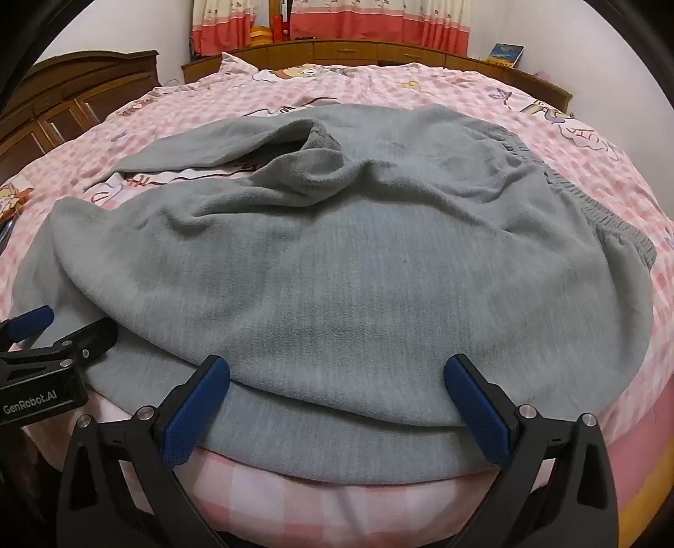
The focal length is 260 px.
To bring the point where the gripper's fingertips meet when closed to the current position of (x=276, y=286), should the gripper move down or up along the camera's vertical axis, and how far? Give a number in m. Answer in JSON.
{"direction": "up", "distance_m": 0.035}

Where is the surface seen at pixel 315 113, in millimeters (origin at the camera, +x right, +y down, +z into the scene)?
(-28, -213, 276)

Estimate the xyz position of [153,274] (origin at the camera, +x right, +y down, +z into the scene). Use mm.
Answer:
(-94, -5, 109)

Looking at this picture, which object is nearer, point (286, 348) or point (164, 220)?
point (286, 348)

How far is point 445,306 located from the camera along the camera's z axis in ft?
0.349

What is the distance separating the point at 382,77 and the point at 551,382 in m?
0.673

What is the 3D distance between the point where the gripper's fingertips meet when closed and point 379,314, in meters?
0.038

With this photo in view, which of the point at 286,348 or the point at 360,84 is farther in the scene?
the point at 360,84

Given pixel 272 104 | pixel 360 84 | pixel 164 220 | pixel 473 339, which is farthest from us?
pixel 360 84

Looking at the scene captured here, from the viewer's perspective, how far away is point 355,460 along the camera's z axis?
0.078 meters

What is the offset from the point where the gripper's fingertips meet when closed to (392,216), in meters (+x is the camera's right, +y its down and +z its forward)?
(0.028, -0.072, 0.004)

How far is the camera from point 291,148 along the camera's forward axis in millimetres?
163

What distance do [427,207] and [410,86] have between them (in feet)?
1.730

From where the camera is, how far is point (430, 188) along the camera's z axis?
0.473ft

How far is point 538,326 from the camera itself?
0.097 meters

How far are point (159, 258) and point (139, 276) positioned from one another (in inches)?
0.64

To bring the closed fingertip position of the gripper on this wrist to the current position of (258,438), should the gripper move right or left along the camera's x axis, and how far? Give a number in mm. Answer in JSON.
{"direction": "left", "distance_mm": 31}

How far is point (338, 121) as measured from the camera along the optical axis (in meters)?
0.262

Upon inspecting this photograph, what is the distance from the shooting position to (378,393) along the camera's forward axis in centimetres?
9.1

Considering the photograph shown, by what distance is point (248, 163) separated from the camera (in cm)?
17.3

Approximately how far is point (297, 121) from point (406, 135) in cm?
14.6

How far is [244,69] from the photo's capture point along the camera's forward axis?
785 mm

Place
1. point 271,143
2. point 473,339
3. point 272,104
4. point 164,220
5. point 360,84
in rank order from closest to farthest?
1. point 473,339
2. point 164,220
3. point 271,143
4. point 272,104
5. point 360,84

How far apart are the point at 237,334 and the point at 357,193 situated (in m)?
0.099

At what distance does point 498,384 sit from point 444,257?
0.066 meters

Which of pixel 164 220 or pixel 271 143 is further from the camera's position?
pixel 271 143

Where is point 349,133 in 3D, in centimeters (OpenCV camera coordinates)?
(1.3, -15.6, 23.9)
